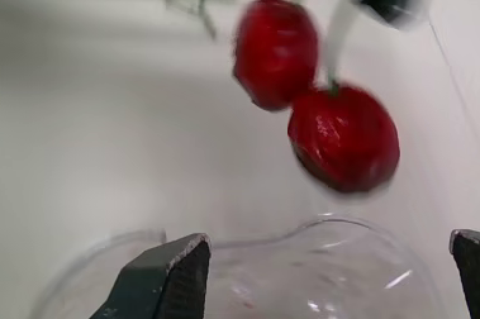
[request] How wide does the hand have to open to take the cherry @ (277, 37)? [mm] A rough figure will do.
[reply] 22 mm
